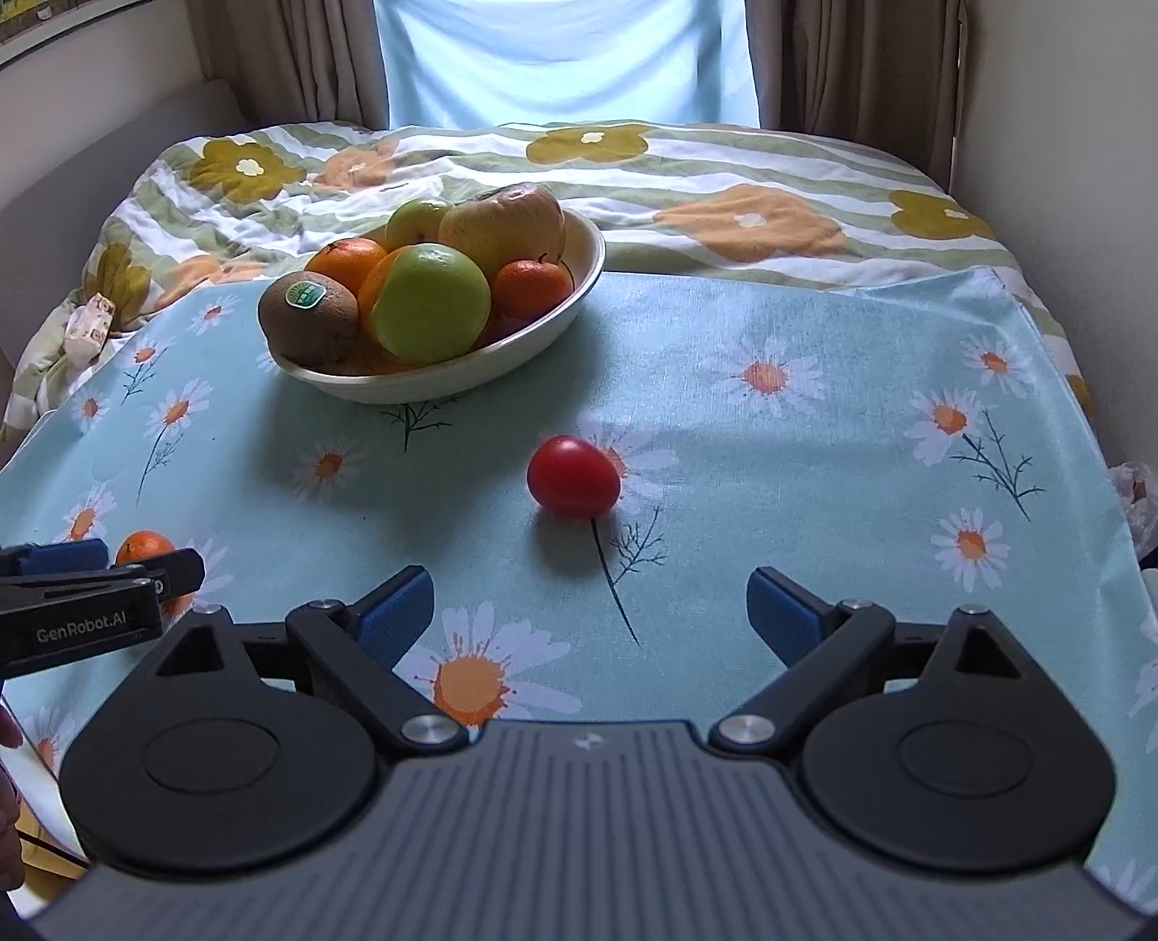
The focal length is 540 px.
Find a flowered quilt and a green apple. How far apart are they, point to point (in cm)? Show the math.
Flowered quilt: pixel (717, 200), depth ≈ 80.4 cm
Green apple: pixel (432, 308), depth ≈ 21.1 cm
Gap across the image ≈ 44.3 cm
Depth gap = 80.4 - 21.1 = 59.3 cm
Total distance = sqrt(gap across the image^2 + depth gap^2) = sqrt(44.3^2 + 59.3^2) = 74.0 cm
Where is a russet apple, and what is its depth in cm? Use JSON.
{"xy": [512, 224], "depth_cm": 26.3}
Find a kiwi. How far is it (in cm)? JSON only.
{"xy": [307, 315], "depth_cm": 23.8}
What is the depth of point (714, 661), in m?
0.166
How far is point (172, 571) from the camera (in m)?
0.158
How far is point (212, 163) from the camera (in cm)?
96.8
